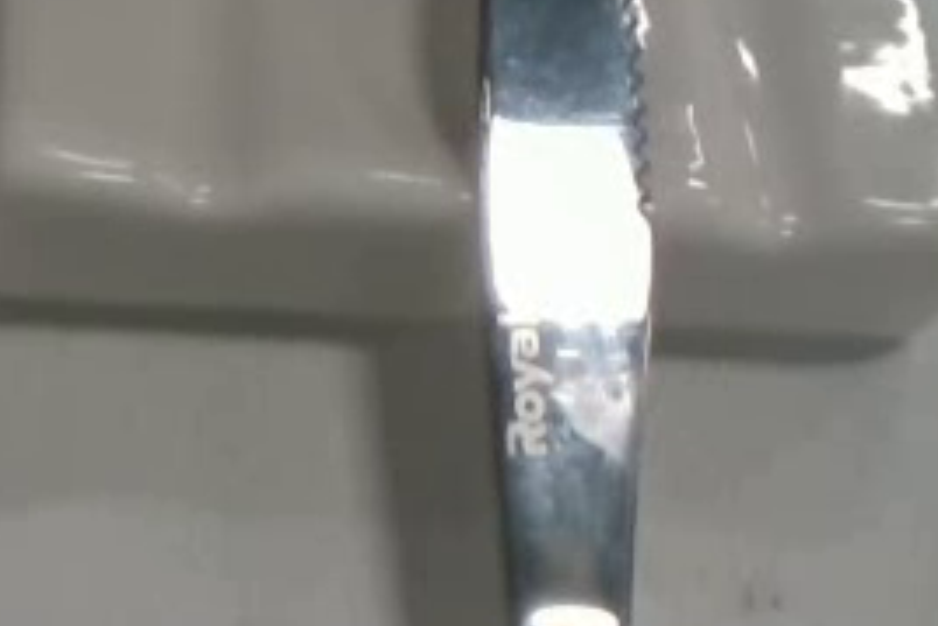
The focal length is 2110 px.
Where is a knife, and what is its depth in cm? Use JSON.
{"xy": [565, 246], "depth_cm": 21.5}
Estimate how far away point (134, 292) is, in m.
0.222
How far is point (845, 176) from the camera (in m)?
0.221
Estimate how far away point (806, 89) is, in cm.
22.6
